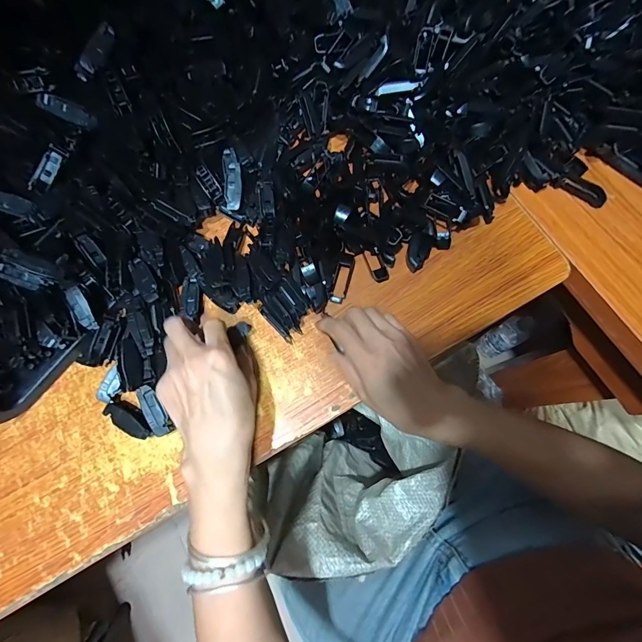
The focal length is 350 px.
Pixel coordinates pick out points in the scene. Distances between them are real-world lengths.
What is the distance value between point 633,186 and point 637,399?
0.246 meters

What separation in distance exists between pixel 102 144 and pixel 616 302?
1.782 feet

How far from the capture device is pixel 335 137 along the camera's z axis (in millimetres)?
427

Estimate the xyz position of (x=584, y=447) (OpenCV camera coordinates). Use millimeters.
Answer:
(219, 105, 295)

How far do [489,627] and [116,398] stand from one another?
14.93 inches

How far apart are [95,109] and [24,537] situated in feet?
1.331

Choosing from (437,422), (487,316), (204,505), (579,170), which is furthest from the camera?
(579,170)

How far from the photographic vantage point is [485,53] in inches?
15.00

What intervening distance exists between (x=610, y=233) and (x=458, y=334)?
0.694 feet

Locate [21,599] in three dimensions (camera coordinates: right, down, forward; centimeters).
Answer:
(-25.2, 23.5, 29.9)

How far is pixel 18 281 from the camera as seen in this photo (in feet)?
1.094

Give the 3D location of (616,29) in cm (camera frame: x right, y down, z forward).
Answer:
(29.6, -29.2, 35.6)

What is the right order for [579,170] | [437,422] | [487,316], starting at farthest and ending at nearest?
[579,170], [487,316], [437,422]

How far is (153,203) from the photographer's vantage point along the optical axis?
347mm

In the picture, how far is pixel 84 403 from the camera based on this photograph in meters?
0.346

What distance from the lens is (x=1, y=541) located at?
31.2cm

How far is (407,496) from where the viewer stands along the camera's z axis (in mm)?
412

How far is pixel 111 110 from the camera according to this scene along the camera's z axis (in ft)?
1.171

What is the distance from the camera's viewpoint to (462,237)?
1.268 feet

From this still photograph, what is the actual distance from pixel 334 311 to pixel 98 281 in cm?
22.8

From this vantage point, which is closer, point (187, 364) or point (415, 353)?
point (187, 364)

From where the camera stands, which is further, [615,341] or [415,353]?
[615,341]

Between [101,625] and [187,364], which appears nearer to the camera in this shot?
[187,364]
